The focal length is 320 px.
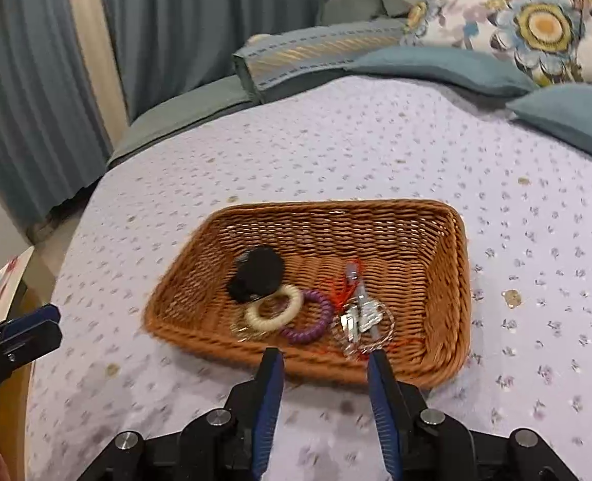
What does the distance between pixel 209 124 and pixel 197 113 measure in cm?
41.4

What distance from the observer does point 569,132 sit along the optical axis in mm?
407

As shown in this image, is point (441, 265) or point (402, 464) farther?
point (441, 265)

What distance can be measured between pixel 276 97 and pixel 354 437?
1.109 m

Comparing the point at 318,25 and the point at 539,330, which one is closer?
the point at 539,330

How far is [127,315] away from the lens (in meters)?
0.361

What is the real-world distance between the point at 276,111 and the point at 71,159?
1830mm

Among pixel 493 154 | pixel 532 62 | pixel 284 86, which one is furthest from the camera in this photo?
pixel 284 86

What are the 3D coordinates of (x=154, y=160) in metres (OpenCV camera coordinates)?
(-0.413, -0.241, 0.836)

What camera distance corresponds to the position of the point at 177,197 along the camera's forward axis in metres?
0.592

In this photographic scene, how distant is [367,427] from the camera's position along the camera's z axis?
205 mm

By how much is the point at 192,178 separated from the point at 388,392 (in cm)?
64.8

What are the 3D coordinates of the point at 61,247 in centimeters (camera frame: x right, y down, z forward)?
(-165.3, -0.8, 176.5)

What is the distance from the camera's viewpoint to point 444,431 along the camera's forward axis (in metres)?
0.062

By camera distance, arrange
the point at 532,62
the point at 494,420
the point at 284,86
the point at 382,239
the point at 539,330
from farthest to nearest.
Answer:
the point at 284,86 > the point at 532,62 > the point at 382,239 > the point at 539,330 > the point at 494,420

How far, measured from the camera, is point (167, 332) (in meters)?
0.256

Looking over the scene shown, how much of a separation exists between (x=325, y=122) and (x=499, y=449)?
75.0 cm

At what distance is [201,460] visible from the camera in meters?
0.058

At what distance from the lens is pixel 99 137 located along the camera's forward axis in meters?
1.826

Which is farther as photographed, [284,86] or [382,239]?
[284,86]

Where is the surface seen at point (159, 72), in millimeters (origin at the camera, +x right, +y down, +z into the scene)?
(-977, -1202, 1851)

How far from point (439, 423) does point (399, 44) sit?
54.07 inches

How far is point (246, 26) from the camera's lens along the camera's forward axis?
6.167 ft
